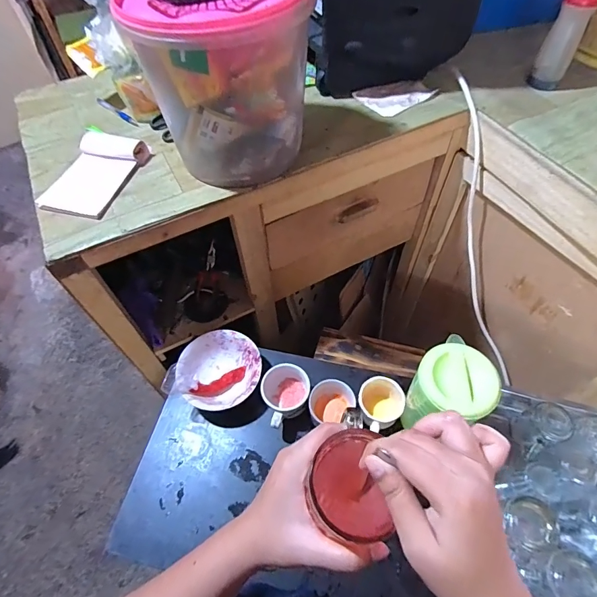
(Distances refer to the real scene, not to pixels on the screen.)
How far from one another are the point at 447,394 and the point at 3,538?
1438 mm

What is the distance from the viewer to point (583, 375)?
2.568 feet

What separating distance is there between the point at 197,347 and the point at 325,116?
505 millimetres

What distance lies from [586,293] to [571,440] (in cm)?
26.0

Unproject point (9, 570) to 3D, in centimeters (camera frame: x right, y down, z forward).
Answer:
(-86.6, 81.5, 115.9)

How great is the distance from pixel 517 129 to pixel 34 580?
169.4cm

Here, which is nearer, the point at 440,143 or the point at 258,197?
the point at 258,197

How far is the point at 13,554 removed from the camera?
1181 mm

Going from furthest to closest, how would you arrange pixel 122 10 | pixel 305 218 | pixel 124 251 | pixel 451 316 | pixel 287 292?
1. pixel 451 316
2. pixel 287 292
3. pixel 305 218
4. pixel 124 251
5. pixel 122 10

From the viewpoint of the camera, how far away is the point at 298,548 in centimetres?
29.7

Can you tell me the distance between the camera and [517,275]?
805mm

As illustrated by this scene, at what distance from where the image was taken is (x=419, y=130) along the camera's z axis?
701 millimetres

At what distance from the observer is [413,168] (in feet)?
2.633

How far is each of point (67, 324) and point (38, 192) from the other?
1131 mm

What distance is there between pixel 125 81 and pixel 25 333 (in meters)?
1.326

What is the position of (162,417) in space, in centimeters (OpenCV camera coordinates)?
(-25.5, 22.3, 72.6)

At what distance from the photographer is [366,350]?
0.903m

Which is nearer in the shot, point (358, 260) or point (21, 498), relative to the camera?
point (358, 260)

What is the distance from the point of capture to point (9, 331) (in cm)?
159.0

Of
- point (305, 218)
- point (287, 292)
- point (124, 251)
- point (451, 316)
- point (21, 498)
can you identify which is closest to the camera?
point (124, 251)

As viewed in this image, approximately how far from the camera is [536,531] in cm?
53.5

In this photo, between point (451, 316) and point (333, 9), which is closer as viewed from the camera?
point (333, 9)

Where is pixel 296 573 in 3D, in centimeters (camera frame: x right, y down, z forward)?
(-0.3, 41.6, 58.5)
